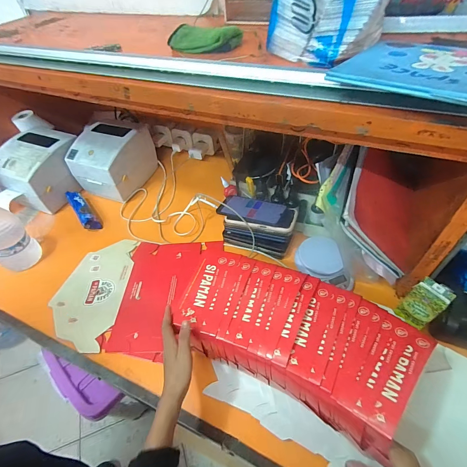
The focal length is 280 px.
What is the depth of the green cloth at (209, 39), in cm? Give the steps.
Endpoints: (168, 38), (241, 40)
Real span ≈ 14.3 cm
Span in pixels = √((241 - 168)² + (40 - 38)²) = 73 px
Depth = focal length × real span / span in pixels = 280 × 14.3 / 73 = 54.8 cm
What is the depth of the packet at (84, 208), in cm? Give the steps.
Endpoints: (69, 191), (96, 230)
Real span ≈ 14.4 cm
Span in pixels = √((96 - 69)² + (230 - 191)²) = 47 px
Depth = focal length × real span / span in pixels = 280 × 14.4 / 47 = 85.8 cm
